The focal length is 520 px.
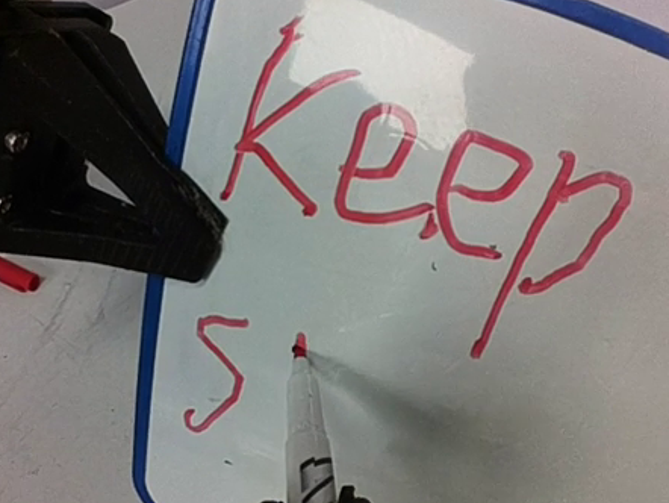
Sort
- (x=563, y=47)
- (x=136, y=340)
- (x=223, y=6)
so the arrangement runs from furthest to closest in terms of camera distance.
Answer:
(x=136, y=340)
(x=223, y=6)
(x=563, y=47)

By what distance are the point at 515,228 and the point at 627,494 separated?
8.2cm

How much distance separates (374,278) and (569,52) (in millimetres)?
68

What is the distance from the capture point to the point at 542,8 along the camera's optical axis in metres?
0.10

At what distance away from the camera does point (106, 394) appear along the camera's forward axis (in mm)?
243

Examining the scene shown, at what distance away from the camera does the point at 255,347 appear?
0.14 meters

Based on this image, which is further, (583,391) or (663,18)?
(663,18)

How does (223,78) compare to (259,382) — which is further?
(259,382)

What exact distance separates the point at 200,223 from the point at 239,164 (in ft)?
0.06

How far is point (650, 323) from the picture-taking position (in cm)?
10.6

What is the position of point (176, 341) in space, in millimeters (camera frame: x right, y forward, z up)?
(-48, 151, -27)

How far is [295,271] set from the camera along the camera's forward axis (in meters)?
0.13

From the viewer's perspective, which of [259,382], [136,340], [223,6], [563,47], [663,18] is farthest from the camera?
[663,18]

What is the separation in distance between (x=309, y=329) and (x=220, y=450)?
59mm

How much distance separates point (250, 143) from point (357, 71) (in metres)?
0.03

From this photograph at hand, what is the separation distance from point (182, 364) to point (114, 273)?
0.17 metres

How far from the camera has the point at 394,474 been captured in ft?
0.46

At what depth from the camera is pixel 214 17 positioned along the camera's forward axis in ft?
0.39

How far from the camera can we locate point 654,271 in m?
0.10

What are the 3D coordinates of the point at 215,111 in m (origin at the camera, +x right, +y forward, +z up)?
(-0.030, 0.126, 0.035)

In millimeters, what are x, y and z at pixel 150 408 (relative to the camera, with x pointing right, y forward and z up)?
(-62, 162, -53)

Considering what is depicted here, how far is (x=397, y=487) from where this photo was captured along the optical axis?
0.459 feet

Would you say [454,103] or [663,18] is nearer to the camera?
[454,103]
